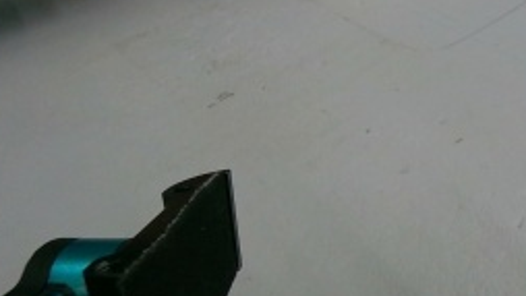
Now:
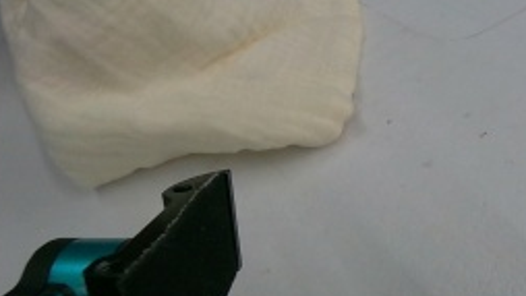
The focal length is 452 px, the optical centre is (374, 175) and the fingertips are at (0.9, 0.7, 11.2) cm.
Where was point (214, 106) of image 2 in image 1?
[197, 117]
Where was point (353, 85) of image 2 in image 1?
[332, 96]
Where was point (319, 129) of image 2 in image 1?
[300, 138]
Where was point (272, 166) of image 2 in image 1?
[254, 175]
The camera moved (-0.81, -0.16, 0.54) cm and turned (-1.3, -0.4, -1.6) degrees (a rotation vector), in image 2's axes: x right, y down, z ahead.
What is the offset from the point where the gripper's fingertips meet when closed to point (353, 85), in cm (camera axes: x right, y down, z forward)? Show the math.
Same point in image 1: (332, 96)
Lens distortion: small
Without the rotation = (332, 96) rotated by (1.3, 0.4, 1.6) degrees = (337, 84)
Parallax in x = 337 − 353 = -16 px
Pixels from centre = 337 − 374 = -37 px
Depth = (focal length × move right − pixels from centre × move ahead) ÷ parallax = (452 × (-0.81) − (-37) × 0.54) ÷ (-16) = (-366.12 − (-19.98)) ÷ (-16) = -346.14 ÷ (-16) = 21.6 cm
Right of the camera = (x − centre x) × depth ÷ focal length = (353 − 374) × 21.6 ÷ 452 = -1.0 cm
Down from the camera = (y − centre y) × depth ÷ focal length = (85 − 175) × 21.6 ÷ 452 = -4.3 cm
Offset = (right, down, depth) − fingertips = (-1.0, -4.3, 21.6) − (0.9, 0.7, 11.2) = (-1.9, -5.0, 10.4) cm
Between the fingers? no
